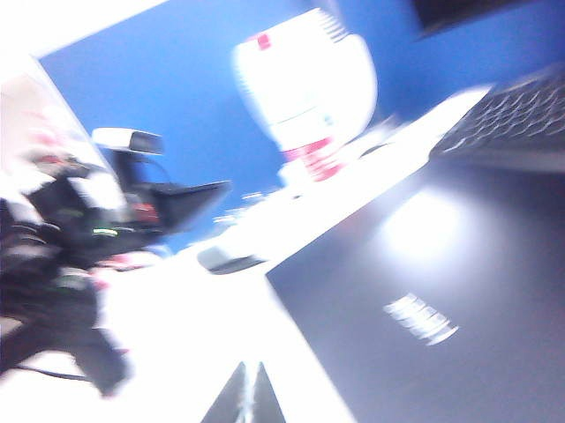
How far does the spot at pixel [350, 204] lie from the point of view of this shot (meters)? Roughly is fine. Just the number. 0.48
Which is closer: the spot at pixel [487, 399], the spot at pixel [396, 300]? spot at pixel [487, 399]
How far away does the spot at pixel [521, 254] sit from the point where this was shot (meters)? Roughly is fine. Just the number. 0.25
